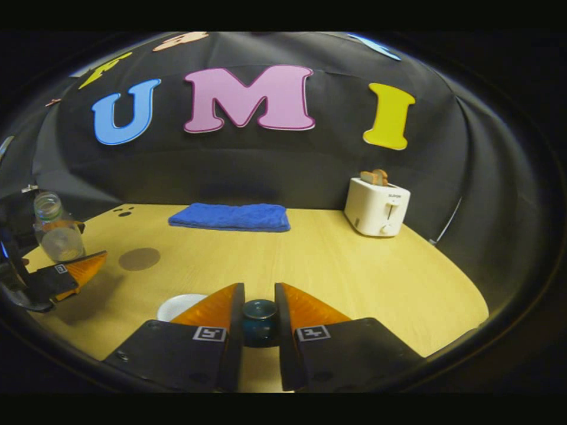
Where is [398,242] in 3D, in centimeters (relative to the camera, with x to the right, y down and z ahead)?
(35.6, 9.1, 43.9)

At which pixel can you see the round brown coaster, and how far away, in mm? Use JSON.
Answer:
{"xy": [139, 258], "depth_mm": 280}

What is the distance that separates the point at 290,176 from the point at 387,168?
363 millimetres

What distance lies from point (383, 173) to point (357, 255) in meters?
0.30

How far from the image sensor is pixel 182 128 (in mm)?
418

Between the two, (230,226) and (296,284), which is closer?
(296,284)

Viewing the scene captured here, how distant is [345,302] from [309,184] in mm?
434

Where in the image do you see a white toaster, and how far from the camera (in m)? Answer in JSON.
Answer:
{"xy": [377, 206], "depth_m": 0.418}

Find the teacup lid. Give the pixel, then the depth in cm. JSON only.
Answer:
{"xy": [258, 321], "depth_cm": 9.2}

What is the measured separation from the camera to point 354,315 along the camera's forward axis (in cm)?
20.5

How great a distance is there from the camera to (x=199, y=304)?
9.1cm

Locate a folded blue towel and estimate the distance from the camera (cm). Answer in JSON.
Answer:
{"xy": [230, 216], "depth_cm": 50.5}

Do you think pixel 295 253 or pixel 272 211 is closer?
pixel 295 253

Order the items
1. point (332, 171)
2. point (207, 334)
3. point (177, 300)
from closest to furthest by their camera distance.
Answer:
point (207, 334) → point (177, 300) → point (332, 171)

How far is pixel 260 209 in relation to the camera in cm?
56.9

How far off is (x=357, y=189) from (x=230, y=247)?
40.3cm

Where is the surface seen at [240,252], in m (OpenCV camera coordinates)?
(-0.090, 0.096, 0.360)

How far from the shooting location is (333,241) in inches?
17.13

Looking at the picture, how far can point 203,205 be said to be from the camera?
0.59m

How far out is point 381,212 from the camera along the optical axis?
420 millimetres

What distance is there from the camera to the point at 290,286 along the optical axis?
0.14 meters
